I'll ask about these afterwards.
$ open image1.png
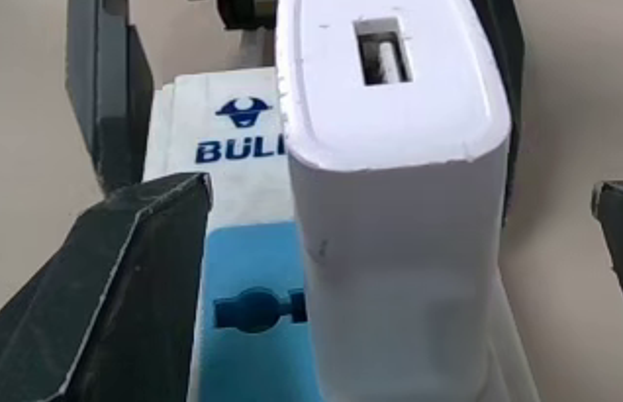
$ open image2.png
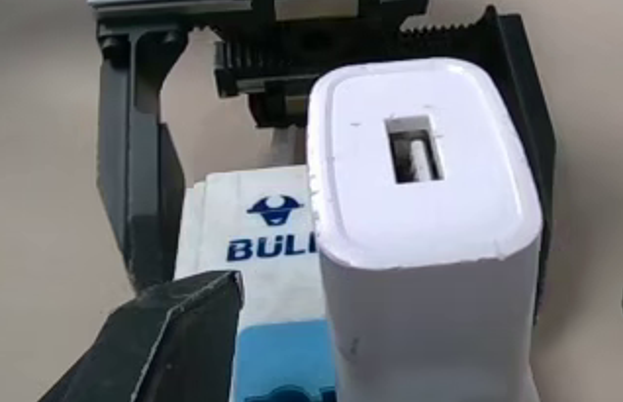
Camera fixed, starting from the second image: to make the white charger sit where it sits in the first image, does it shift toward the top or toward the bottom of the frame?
toward the top
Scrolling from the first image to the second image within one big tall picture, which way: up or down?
up
